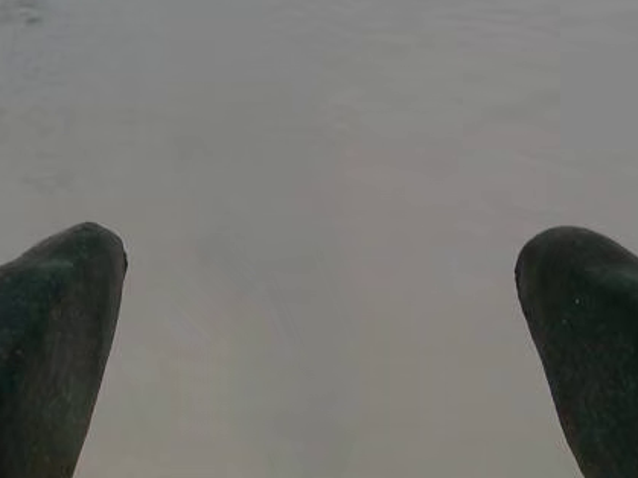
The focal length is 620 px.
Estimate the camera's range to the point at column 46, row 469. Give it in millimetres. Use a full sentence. The distance from the camera to the point at column 46, row 469 is 69 mm.
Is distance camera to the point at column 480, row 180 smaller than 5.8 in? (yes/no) no
